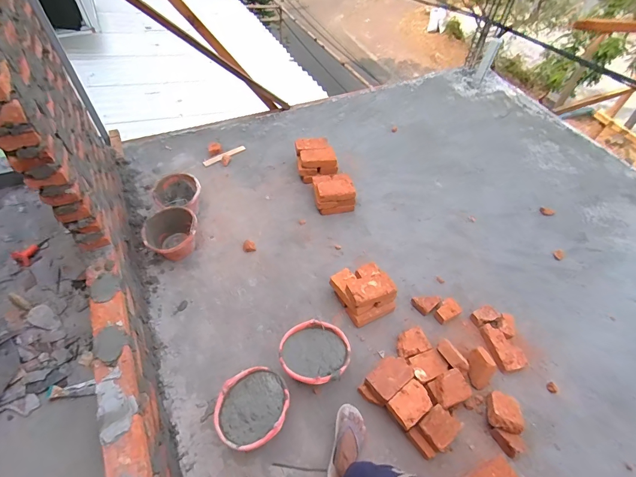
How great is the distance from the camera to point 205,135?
7.346 ft

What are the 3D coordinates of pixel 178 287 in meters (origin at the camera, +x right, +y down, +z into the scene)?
(-0.638, 0.223, 1.585)

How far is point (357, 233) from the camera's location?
70.27 inches

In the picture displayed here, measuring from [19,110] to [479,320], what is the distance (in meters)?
1.751

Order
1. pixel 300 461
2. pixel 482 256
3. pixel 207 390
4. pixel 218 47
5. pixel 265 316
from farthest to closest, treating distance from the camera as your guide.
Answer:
1. pixel 218 47
2. pixel 482 256
3. pixel 265 316
4. pixel 207 390
5. pixel 300 461

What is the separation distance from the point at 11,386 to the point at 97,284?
18.98 inches

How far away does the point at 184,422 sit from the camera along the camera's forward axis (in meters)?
1.258

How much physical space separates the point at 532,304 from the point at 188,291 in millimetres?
1561

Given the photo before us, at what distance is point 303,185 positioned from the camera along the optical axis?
196.1 centimetres

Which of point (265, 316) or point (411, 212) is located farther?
point (411, 212)

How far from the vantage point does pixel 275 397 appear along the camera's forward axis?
118.0cm

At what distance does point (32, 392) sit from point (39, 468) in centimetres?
25.9

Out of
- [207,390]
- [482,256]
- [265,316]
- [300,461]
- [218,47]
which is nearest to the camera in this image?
[300,461]

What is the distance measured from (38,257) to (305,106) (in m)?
1.755

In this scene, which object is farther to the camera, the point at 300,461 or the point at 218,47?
the point at 218,47

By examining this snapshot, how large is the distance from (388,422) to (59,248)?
1.676 meters

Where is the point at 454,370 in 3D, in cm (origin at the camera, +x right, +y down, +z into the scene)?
(51.5, 49.7, 130.8)

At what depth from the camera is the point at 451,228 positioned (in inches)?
73.65

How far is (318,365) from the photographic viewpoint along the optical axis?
1256 millimetres

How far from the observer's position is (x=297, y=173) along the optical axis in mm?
2032

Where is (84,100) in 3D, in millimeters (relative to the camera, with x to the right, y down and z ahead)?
(-1269, -751, 1889)

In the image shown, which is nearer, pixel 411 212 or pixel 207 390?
pixel 207 390

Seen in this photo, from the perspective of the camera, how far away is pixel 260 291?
5.143 ft
